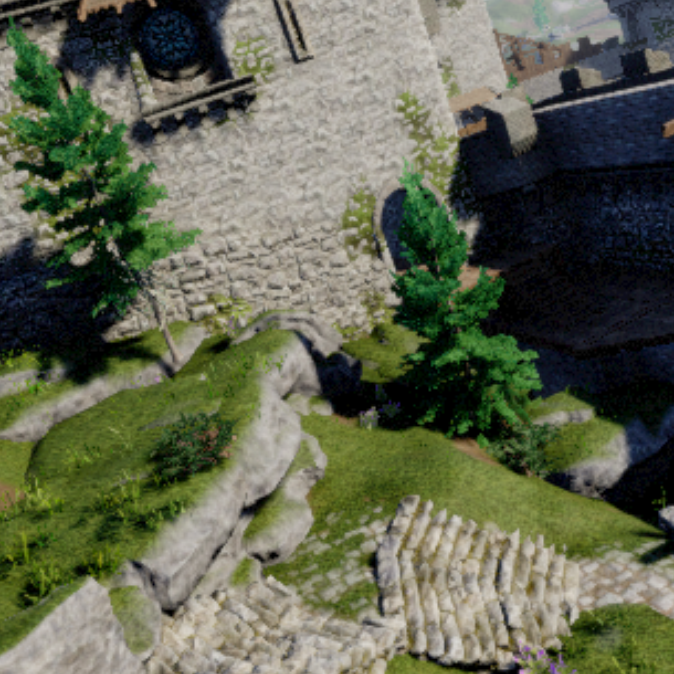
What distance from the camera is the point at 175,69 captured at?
2444cm

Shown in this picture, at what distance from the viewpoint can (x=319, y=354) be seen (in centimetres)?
2248

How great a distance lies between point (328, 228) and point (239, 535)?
45.1ft

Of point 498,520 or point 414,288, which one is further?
point 414,288

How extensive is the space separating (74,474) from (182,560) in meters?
5.11

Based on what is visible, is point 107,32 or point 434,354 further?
point 107,32

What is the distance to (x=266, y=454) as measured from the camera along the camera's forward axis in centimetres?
1685

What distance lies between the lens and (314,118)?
2604cm

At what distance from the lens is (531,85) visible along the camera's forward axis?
6807cm

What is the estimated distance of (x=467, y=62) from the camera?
6353 cm

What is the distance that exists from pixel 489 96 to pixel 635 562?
185 ft

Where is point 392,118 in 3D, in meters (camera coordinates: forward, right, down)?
(27.21, 2.17, -8.76)

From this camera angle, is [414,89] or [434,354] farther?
[414,89]

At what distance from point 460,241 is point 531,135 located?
9920 mm

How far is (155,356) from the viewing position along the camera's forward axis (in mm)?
22273

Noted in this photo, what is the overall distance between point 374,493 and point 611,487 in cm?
645

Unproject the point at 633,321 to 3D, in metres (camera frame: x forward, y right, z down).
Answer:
(23.87, 9.89, -0.65)

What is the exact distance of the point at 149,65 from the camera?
23971mm

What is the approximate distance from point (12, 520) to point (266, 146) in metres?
15.5

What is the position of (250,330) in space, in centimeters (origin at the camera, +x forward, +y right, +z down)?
(2240, -274, -33)

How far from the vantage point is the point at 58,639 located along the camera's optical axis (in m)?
10.7

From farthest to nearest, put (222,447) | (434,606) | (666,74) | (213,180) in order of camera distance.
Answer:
(666,74) > (213,180) > (222,447) > (434,606)

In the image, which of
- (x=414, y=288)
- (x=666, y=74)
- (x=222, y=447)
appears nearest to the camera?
(x=222, y=447)
